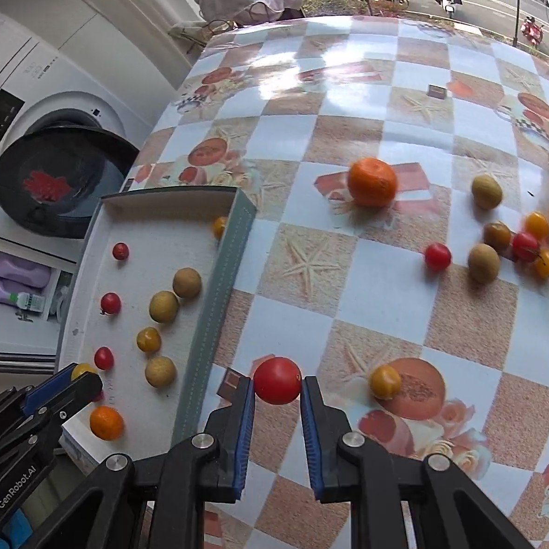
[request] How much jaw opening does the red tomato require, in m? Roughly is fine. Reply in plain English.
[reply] About 0.02 metres across.
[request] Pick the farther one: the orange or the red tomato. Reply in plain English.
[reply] The orange is the farther one.
